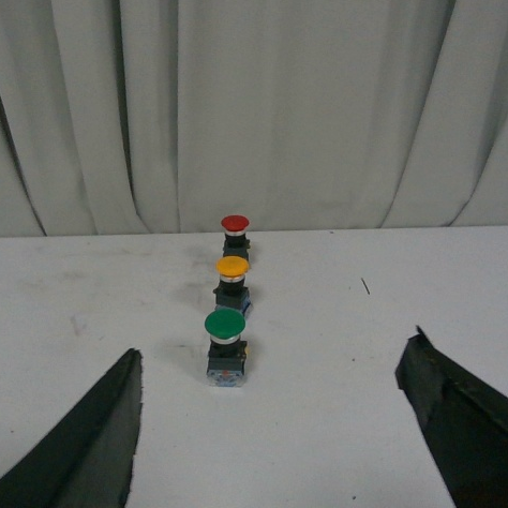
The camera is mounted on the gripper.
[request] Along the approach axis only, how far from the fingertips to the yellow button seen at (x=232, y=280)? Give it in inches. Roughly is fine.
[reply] 13 in
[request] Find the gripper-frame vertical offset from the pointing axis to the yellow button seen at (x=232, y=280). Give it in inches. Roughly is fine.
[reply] 8 in down
